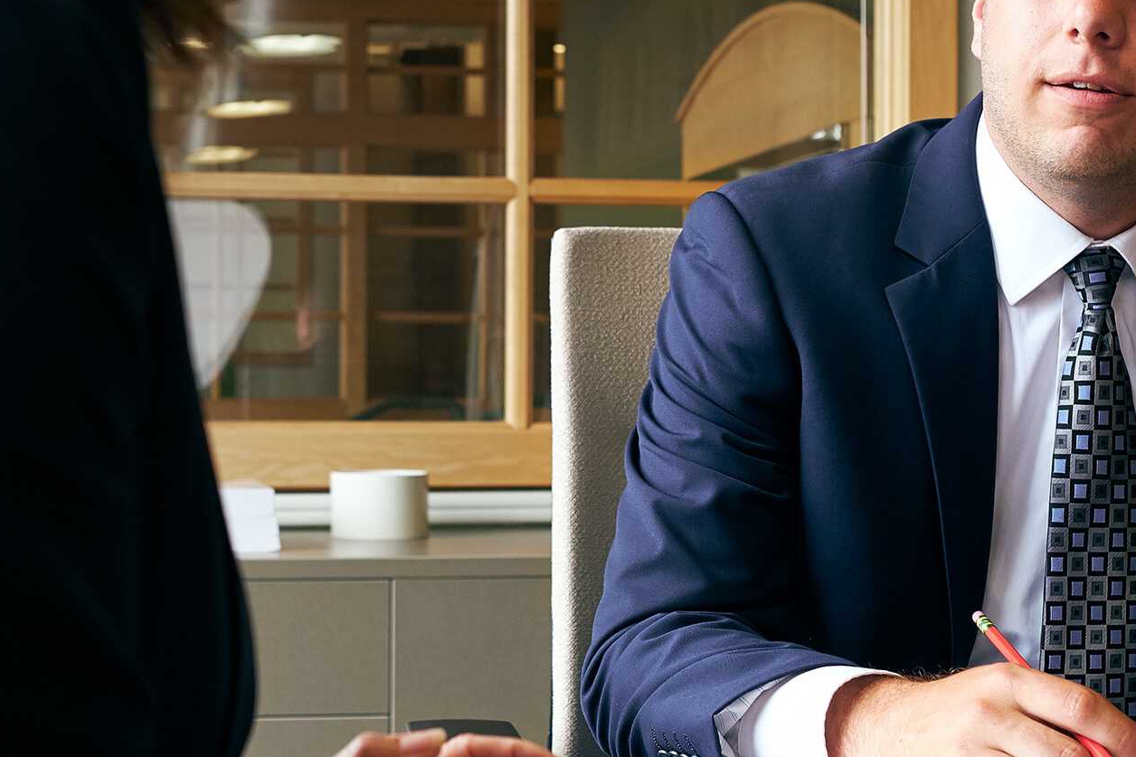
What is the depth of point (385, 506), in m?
3.07
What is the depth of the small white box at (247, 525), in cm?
298.2
